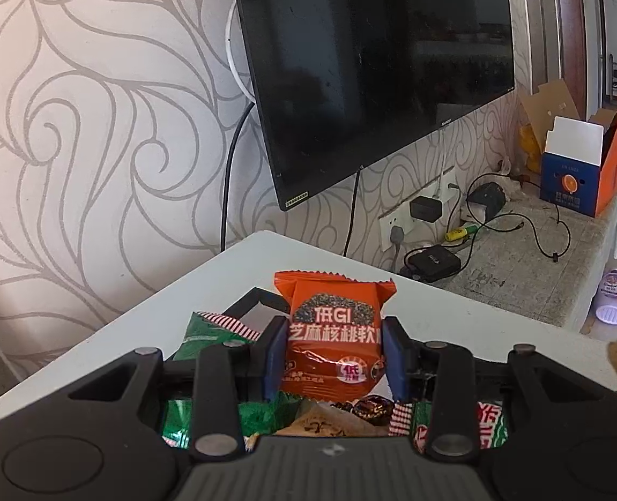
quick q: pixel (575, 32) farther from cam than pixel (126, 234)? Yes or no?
Yes
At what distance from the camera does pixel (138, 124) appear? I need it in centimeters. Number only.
50.7
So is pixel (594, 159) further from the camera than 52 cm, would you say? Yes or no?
Yes
